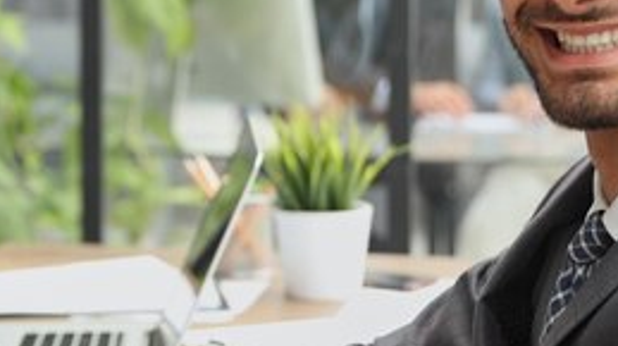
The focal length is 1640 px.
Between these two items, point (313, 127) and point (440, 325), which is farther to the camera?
point (313, 127)

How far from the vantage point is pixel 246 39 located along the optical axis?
13.6ft

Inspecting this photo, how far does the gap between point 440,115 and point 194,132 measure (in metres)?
0.64

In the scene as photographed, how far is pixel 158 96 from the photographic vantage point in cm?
418

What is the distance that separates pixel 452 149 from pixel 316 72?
0.41 meters

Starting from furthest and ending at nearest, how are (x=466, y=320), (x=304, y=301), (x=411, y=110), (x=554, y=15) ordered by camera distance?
(x=411, y=110), (x=304, y=301), (x=466, y=320), (x=554, y=15)

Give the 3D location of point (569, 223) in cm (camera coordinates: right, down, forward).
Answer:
(24, 5, 155)

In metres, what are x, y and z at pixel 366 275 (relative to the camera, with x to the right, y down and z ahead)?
(0.09, 0.16, 2.63)

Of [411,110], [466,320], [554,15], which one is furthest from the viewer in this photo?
[411,110]

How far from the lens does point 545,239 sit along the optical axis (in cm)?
155

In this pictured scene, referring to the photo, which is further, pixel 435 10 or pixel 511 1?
pixel 435 10

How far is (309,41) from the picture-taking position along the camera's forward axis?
4.14 metres

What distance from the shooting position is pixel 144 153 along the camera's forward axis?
4.19 metres

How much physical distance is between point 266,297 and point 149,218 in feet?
5.60

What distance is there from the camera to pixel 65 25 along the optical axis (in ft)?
13.6

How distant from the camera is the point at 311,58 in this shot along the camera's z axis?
4144mm

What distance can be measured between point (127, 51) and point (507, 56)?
0.98m

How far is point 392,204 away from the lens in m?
3.97

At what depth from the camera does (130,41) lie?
412 cm

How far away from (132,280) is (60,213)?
1658mm

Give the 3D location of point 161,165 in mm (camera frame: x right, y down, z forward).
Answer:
(-379, -18, 4191)

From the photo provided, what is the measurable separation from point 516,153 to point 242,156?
1.91 meters
